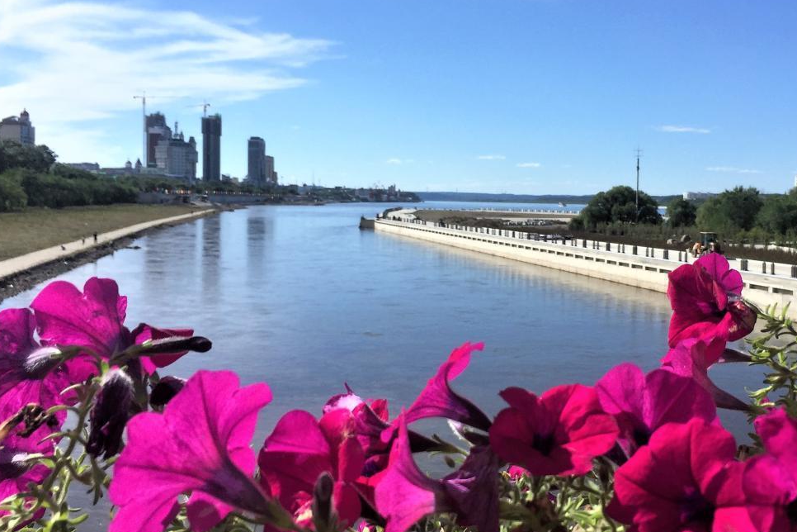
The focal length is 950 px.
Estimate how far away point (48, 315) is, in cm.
52.3
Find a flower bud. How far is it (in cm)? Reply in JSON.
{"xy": [110, 414], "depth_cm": 45.6}
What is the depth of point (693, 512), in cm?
40.2
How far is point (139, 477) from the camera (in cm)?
40.8
